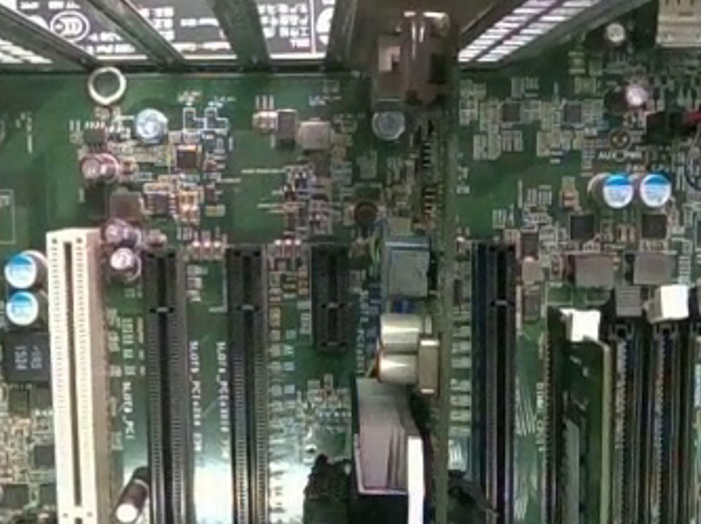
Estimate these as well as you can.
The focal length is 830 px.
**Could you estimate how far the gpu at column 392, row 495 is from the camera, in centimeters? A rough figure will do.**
13 centimeters

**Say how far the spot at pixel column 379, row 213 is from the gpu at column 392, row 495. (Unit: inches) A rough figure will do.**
3 inches

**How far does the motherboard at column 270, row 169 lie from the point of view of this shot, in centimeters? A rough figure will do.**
20 centimeters

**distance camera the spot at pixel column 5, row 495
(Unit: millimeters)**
207 millimeters

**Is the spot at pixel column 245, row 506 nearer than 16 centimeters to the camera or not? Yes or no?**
no

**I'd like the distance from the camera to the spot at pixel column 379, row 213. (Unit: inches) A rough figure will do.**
8 inches

